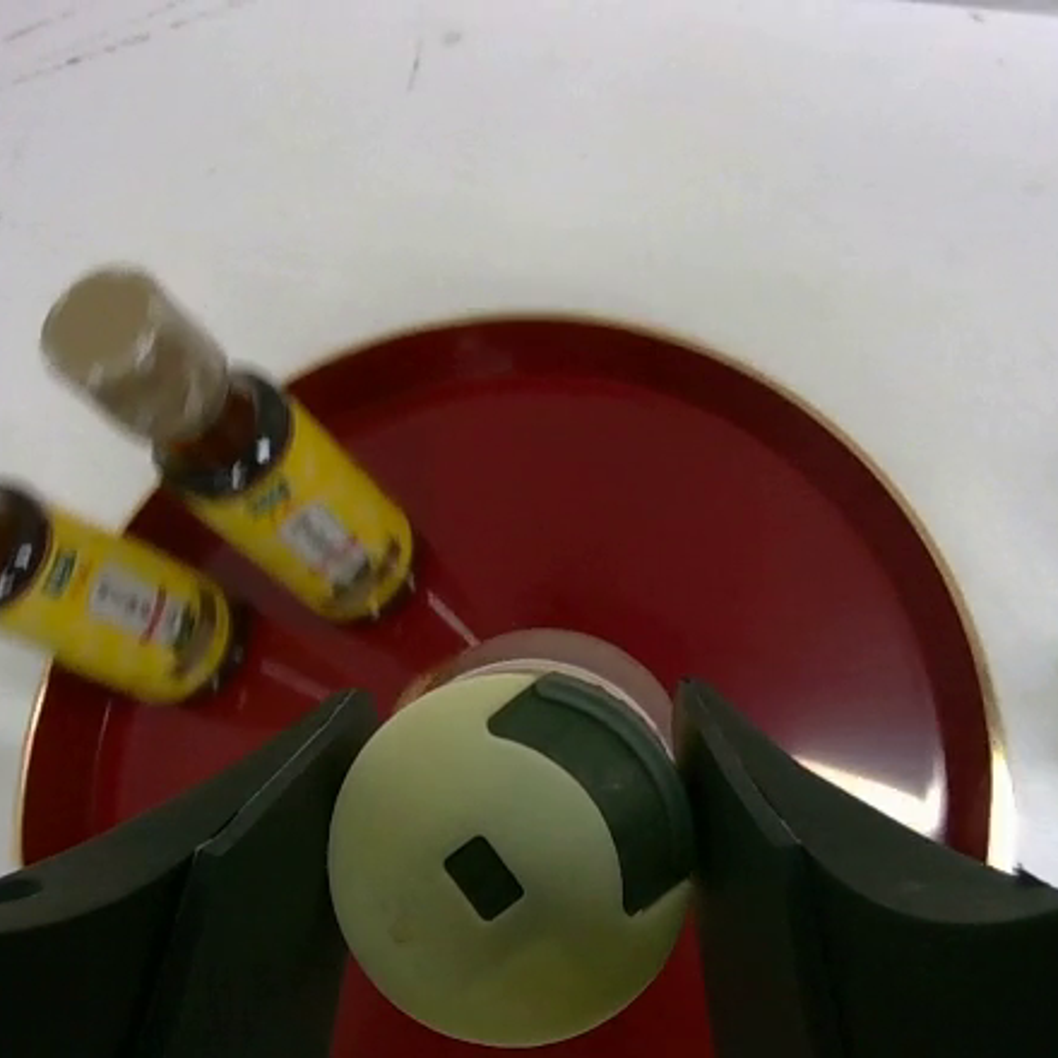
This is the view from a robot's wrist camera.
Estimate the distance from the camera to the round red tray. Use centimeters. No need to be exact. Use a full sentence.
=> The picture puts the round red tray at a depth of 31 centimetres.
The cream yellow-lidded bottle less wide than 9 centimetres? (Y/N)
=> Y
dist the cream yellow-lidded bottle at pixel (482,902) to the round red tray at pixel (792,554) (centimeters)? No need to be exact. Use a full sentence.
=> The segment joining the cream yellow-lidded bottle and the round red tray has a length of 23 centimetres.
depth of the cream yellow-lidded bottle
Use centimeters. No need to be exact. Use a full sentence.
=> Looking through the camera, the cream yellow-lidded bottle is about 10 centimetres away.
